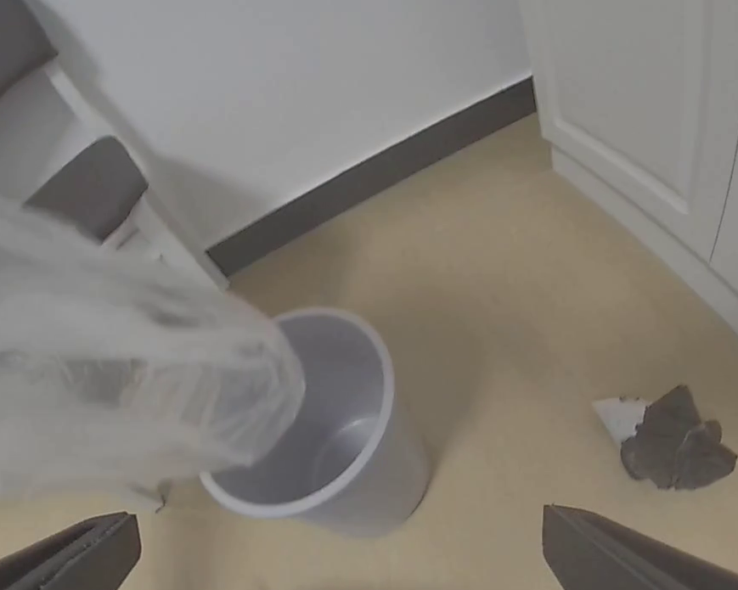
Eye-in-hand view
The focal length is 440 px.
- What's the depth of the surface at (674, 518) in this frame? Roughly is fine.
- About 42 cm
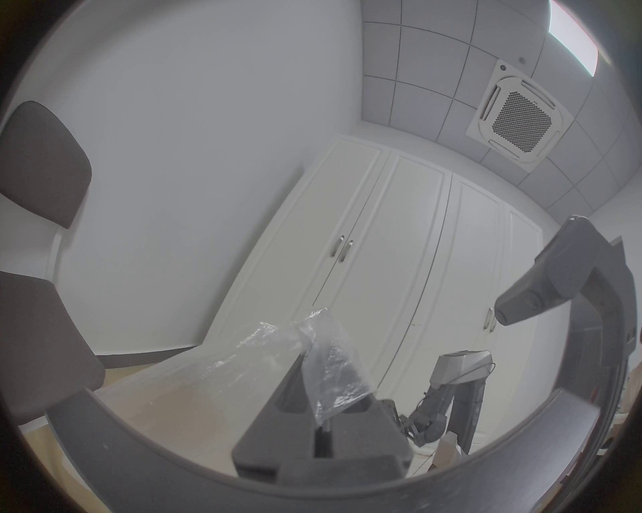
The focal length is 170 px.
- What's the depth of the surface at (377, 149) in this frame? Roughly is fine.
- About 92 cm
